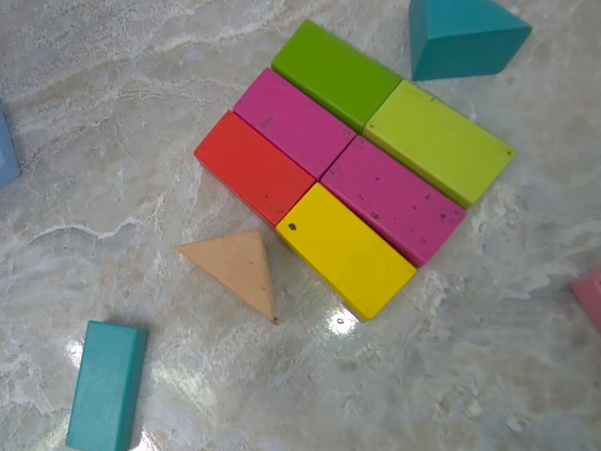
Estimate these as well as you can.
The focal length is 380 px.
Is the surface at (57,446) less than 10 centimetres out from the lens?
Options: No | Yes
No
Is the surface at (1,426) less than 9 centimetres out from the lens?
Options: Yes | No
No
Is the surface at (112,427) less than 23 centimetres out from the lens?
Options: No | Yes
Yes
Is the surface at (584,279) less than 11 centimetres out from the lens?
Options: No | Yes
No
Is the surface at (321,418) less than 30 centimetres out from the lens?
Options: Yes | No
Yes
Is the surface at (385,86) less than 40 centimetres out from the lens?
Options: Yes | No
Yes
